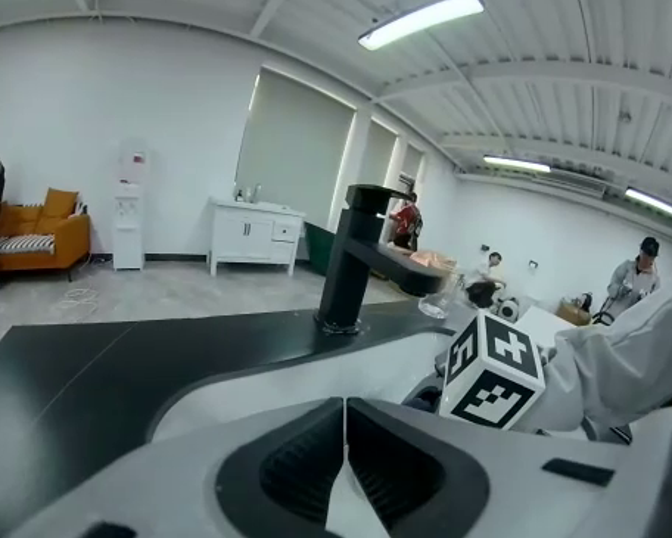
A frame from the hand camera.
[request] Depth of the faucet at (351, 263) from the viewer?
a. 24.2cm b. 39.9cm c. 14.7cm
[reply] a
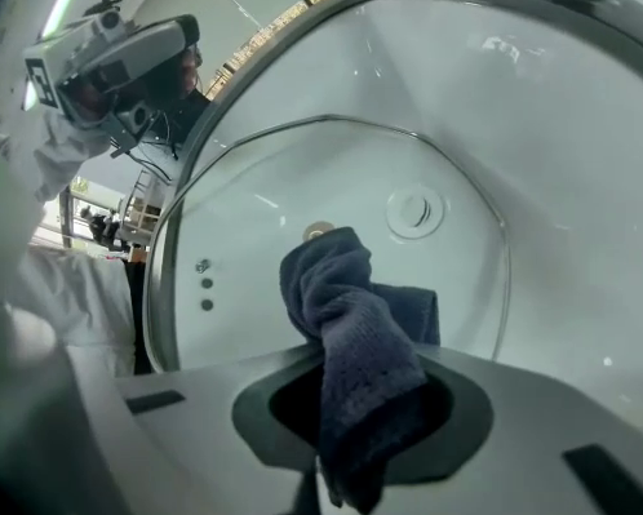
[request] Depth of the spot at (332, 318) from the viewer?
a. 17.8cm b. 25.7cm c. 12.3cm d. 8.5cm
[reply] d
